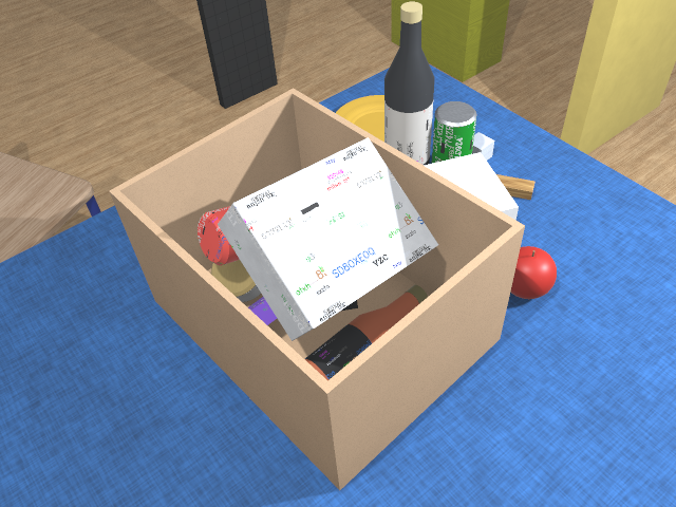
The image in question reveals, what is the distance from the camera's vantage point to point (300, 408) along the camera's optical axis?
69.7cm

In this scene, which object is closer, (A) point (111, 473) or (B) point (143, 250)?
(A) point (111, 473)

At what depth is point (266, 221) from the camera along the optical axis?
2.384 feet

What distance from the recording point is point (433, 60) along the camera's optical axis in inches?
111.79

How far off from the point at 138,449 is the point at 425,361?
0.374 m

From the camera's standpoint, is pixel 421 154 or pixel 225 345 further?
pixel 421 154

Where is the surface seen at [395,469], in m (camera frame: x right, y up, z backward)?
(0.068, -0.257, -0.778)

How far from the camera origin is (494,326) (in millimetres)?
848

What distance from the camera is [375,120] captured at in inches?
48.52

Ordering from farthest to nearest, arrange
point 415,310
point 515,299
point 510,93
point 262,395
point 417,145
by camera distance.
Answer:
point 510,93
point 417,145
point 515,299
point 262,395
point 415,310

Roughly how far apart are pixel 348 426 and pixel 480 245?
275mm

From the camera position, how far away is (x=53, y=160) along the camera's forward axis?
256.2 cm

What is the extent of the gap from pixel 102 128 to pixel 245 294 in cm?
203.6

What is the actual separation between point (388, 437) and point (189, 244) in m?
0.394

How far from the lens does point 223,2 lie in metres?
2.436

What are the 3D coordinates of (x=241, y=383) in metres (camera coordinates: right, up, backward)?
(-0.125, -0.168, -0.844)

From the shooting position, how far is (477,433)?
80.3cm
